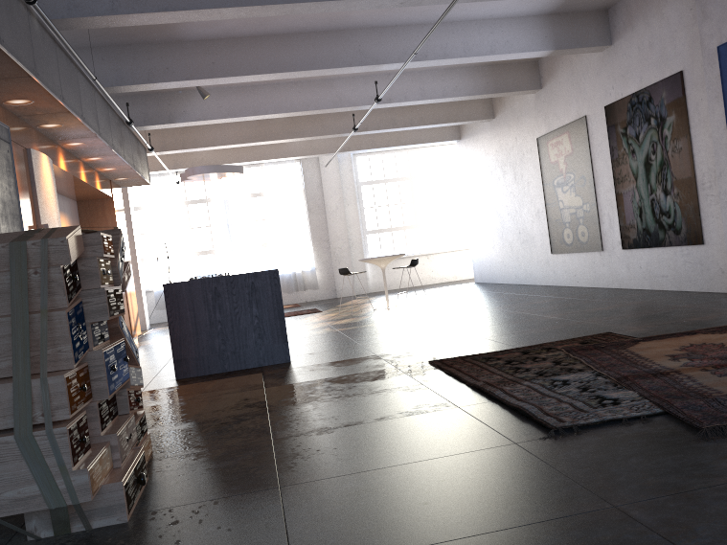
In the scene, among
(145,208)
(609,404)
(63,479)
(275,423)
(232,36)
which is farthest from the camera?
(145,208)

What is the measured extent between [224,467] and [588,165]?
999 centimetres

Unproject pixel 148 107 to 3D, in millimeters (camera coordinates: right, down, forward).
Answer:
(-3375, -2603, 13704)

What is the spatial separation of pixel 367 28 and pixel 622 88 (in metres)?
3.62

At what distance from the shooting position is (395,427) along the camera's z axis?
4720mm

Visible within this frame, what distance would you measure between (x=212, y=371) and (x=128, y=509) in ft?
16.5

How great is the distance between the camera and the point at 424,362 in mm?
7260

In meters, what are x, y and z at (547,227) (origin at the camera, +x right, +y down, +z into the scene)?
(3.34, -0.82, 15.20)

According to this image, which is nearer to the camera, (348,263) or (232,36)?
(232,36)

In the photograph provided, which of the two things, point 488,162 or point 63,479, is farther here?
point 488,162

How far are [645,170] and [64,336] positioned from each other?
30.3 ft

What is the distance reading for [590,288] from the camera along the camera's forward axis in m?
13.2

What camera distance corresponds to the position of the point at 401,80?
14243 millimetres

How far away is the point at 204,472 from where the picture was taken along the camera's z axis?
4312 millimetres

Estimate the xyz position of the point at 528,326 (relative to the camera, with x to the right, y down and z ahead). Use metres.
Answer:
(1.77, 0.58, 9.00)

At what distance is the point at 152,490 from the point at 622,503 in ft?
7.38

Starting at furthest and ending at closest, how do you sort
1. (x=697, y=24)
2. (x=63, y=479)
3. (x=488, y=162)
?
(x=488, y=162)
(x=697, y=24)
(x=63, y=479)

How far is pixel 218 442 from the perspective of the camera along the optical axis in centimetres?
505

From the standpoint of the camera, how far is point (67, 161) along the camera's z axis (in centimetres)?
1053

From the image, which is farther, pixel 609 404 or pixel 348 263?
pixel 348 263

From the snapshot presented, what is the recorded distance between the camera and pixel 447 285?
2083cm

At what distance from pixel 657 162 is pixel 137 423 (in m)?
8.27

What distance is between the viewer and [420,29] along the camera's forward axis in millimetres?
11314
